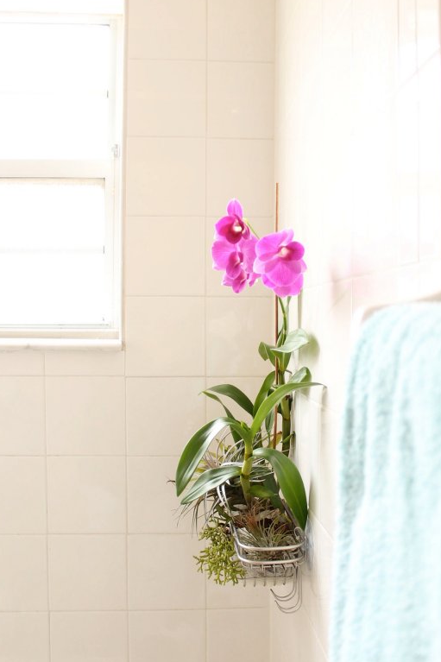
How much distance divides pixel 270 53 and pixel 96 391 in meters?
1.02

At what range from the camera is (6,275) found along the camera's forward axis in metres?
1.86

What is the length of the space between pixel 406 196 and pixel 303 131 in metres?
0.65

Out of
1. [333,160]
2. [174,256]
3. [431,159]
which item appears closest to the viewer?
[431,159]

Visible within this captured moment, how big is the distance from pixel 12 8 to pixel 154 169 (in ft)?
2.14

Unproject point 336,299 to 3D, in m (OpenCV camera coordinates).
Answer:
(0.19, -0.05, 1.01)

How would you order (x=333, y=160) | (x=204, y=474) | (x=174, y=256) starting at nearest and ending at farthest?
(x=333, y=160) → (x=204, y=474) → (x=174, y=256)

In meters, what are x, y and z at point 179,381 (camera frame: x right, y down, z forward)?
(-0.11, 0.14, 1.69)

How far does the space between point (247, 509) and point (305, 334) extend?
38cm

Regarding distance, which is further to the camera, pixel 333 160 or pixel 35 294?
pixel 35 294

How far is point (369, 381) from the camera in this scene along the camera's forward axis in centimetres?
44

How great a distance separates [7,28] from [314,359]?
4.64ft

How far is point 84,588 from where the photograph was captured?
66.7 inches

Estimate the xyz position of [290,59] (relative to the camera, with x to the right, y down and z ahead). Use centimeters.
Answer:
(16, -62, 144)

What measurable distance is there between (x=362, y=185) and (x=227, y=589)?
1.24m

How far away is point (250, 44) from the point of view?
1.68 m

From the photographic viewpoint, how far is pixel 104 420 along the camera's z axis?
5.55 ft

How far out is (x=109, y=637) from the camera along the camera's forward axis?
1696 mm

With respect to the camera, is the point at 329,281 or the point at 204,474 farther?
the point at 204,474

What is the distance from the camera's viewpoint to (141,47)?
1.67 meters

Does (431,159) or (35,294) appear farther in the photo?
(35,294)

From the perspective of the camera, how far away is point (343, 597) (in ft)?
1.51

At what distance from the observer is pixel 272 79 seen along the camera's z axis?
1.69 meters
